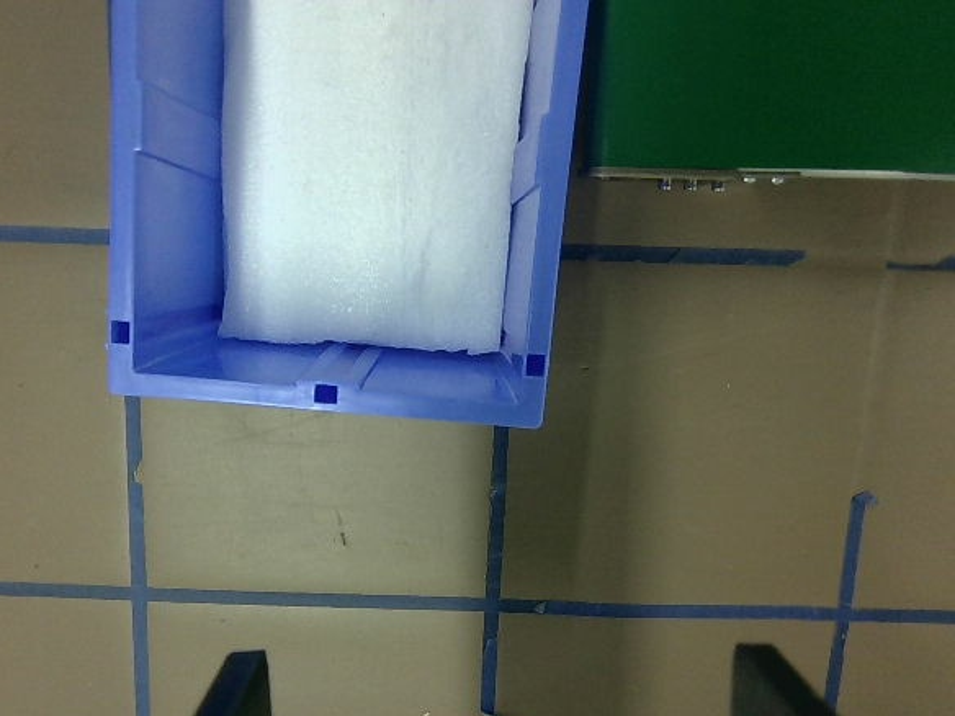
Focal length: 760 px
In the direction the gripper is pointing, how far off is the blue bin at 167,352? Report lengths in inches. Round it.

~9in.

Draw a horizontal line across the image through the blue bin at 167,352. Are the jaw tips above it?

No.

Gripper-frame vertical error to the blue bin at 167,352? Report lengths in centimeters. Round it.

Up 5cm.

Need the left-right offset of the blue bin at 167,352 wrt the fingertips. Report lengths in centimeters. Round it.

Left 15cm.

